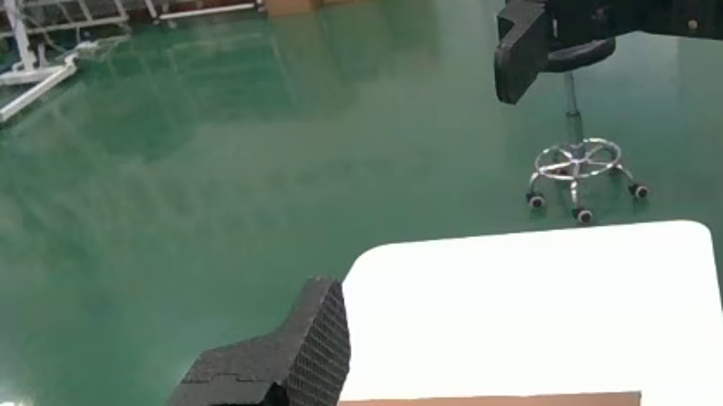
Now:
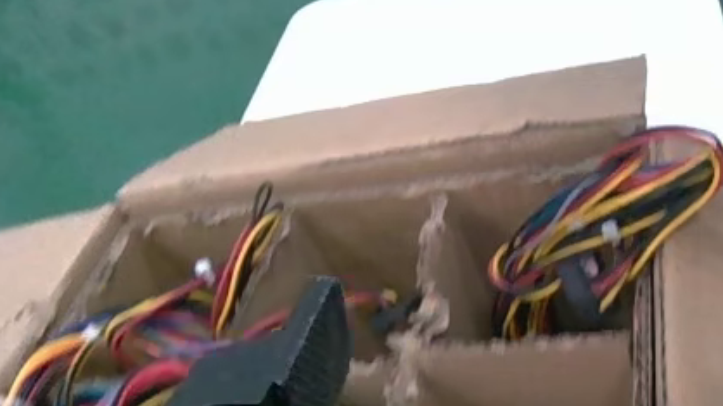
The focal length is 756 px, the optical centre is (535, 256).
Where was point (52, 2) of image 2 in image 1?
[132, 179]
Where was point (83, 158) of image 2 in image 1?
[132, 327]
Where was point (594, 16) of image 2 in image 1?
[613, 293]
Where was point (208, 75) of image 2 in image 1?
[260, 263]
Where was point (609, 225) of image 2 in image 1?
out of view
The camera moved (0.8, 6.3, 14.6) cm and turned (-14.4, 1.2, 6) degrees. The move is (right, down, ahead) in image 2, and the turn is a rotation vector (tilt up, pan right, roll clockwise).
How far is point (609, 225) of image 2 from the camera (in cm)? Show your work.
In image 1: out of view, so can't triangulate
Estimated depth ≈ 25.7 cm
